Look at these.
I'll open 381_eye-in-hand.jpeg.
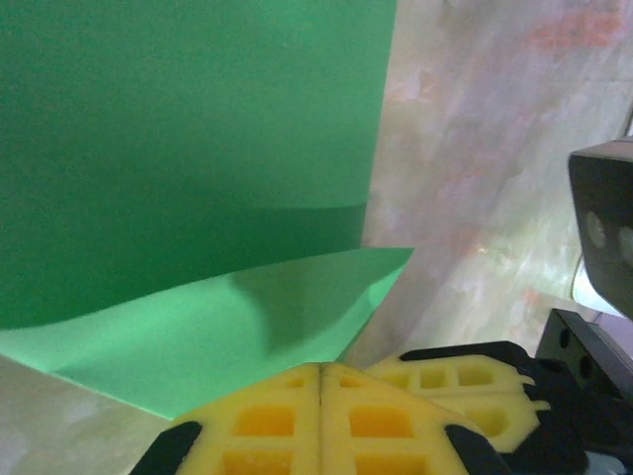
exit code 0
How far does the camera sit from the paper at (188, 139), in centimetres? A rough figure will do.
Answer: Relative to the camera, the paper at (188, 139) sits at a depth of 7 cm.
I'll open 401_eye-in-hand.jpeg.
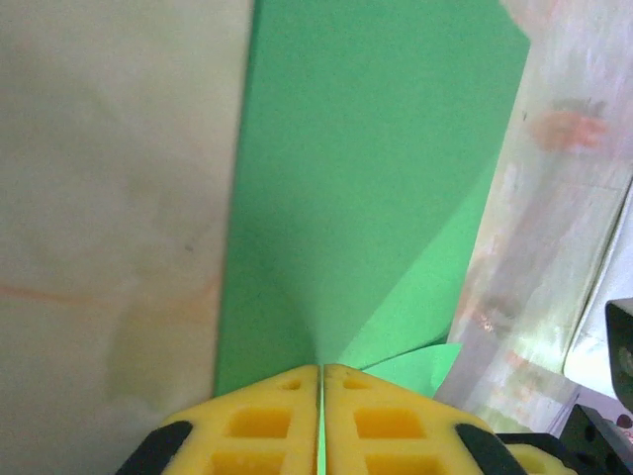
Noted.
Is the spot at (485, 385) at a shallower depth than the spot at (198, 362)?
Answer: No.
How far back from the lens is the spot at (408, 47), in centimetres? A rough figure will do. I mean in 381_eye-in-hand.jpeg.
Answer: Relative to the camera, the spot at (408, 47) sits at a depth of 11 cm.
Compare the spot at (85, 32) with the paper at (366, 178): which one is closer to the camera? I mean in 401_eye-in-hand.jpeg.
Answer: Of the spot at (85, 32) and the paper at (366, 178), nearest the camera position is the spot at (85, 32).
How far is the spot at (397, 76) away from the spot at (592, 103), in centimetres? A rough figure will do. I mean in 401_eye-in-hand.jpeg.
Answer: A string stretched from the spot at (397, 76) to the spot at (592, 103) would measure 19 cm.
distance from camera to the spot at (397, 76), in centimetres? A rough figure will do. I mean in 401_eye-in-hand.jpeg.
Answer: Measured from the camera, the spot at (397, 76) is 9 cm away.
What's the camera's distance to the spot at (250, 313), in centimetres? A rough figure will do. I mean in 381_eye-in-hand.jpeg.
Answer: The depth of the spot at (250, 313) is 9 cm.
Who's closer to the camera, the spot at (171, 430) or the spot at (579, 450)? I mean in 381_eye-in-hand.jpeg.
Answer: Of the spot at (171, 430) and the spot at (579, 450), the lower depth value goes to the spot at (171, 430).
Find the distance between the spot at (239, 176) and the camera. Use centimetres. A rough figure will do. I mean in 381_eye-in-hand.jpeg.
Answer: In camera coordinates, the spot at (239, 176) has a depth of 8 cm.
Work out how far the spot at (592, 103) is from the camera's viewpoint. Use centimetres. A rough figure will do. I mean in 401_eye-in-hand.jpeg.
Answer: In camera coordinates, the spot at (592, 103) has a depth of 21 cm.
